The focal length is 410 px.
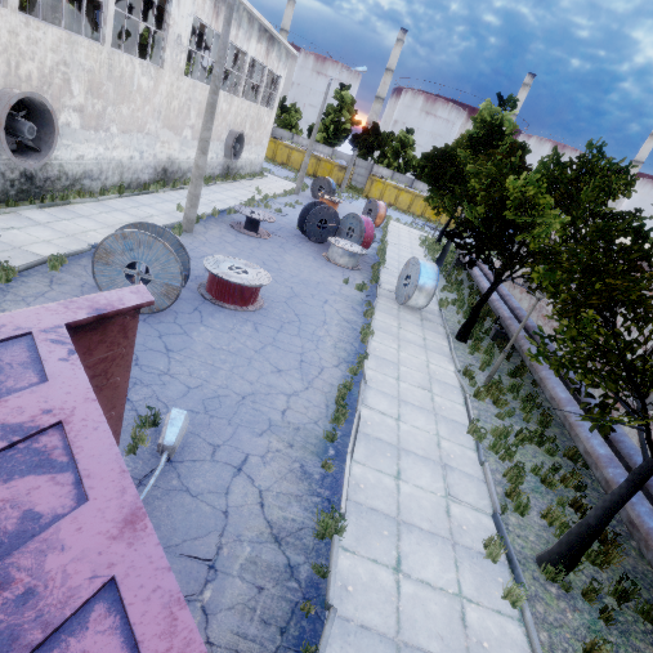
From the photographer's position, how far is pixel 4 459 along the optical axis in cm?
230

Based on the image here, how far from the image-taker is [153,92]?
18.6m

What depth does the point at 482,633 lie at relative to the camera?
19.0ft

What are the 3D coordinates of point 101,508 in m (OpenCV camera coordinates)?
(-1.24, 1.00, 2.21)

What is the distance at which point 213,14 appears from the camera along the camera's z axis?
21.0 m

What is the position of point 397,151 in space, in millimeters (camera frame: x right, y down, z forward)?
(9508, -23687, 56676)

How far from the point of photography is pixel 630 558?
835cm

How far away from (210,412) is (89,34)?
3925 centimetres

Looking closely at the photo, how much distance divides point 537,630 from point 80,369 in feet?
23.7

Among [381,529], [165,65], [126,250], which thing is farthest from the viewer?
[165,65]

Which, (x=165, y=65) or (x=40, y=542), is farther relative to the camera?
(x=165, y=65)

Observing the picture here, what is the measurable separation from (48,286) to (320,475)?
794 centimetres

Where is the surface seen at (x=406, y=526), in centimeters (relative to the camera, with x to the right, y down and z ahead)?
(136, 343, 706)

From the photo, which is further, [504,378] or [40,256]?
[504,378]

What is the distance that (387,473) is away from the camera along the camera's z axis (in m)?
8.08

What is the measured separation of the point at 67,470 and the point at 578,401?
13312 mm

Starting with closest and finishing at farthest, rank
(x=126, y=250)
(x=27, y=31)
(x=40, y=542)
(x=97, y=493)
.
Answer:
(x=40, y=542), (x=97, y=493), (x=126, y=250), (x=27, y=31)

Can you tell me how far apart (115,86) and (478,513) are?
19084 mm

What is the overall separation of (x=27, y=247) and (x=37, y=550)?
1188 centimetres

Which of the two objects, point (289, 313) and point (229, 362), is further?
point (289, 313)

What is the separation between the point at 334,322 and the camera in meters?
13.8

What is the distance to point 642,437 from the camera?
6.51m

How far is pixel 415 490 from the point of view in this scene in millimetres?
7934
